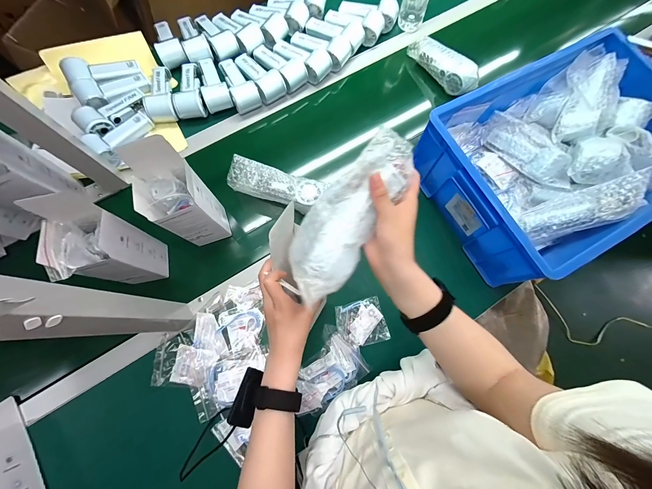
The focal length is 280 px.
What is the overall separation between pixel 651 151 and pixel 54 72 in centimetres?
118.7

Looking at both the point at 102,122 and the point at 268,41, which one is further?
the point at 268,41

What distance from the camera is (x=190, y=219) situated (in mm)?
475

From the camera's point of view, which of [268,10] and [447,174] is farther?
[268,10]

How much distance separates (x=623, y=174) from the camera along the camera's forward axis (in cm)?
49.0

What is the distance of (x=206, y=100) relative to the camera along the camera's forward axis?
0.620 m

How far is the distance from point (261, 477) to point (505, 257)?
49.6 centimetres

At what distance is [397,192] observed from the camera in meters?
0.315

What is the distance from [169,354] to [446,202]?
63.0cm

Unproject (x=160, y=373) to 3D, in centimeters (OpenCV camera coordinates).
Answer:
(-30.7, 23.9, 51.0)

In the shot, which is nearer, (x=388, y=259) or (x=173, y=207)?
(x=388, y=259)

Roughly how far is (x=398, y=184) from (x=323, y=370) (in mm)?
371

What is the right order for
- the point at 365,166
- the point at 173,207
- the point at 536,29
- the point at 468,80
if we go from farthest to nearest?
the point at 536,29 → the point at 468,80 → the point at 173,207 → the point at 365,166

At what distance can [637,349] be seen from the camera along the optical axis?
48.72 inches

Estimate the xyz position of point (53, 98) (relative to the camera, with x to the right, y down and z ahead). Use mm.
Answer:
(-620, -331, 628)

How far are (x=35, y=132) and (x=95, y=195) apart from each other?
198mm

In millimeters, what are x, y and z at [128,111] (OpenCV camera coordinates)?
(-443, -298, 620)

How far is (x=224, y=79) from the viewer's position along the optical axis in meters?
0.674

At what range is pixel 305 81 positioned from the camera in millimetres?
680

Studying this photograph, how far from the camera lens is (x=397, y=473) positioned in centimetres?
21.9

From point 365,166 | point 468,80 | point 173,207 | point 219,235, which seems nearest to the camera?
point 365,166

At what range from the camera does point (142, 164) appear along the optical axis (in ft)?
1.374

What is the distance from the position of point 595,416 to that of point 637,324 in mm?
1583
